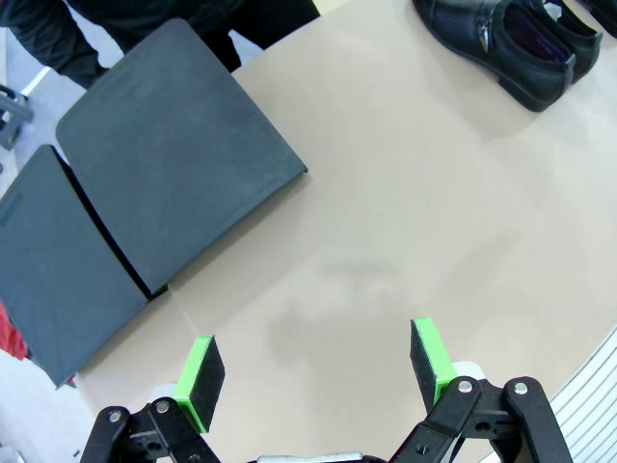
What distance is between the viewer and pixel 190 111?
0.34 meters

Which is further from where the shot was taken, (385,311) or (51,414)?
(51,414)

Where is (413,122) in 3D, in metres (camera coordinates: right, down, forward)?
(0.124, -0.139, 0.402)

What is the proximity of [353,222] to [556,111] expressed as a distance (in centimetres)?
33.0

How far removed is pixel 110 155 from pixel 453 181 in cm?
39.6

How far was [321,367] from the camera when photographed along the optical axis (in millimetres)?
372

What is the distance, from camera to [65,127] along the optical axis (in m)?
0.34

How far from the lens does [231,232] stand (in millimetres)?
410

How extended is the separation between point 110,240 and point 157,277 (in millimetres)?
75

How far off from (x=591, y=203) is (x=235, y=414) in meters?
0.52

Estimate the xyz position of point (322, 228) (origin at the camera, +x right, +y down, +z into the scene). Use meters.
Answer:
(0.012, -0.010, 0.396)

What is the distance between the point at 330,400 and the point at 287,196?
0.789 ft

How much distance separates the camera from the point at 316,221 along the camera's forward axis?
0.40m

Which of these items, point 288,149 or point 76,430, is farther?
point 76,430

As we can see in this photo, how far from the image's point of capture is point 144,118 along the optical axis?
1.123 ft

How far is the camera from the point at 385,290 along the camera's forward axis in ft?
1.23

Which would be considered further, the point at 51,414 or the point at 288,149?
the point at 51,414

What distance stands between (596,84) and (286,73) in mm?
478

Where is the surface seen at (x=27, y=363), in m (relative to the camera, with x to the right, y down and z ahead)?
(-1.668, 0.741, 1.466)

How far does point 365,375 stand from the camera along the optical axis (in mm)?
363

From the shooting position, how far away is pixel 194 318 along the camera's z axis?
400mm
